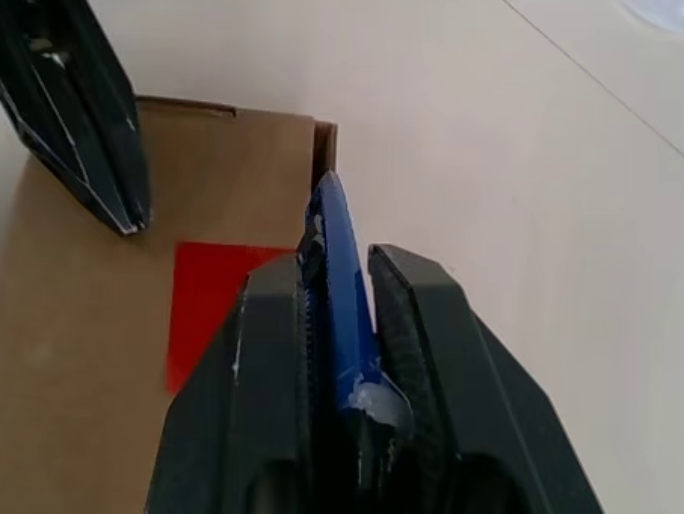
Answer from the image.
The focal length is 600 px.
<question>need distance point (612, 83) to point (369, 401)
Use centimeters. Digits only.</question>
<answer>31.9</answer>
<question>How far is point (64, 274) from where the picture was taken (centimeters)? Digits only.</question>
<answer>15.7</answer>
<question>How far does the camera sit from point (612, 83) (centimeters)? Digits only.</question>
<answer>32.5</answer>
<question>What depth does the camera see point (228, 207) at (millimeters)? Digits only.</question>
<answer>173</answer>
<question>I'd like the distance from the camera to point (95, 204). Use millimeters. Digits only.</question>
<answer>153</answer>
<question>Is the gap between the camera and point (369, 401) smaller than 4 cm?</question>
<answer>no</answer>
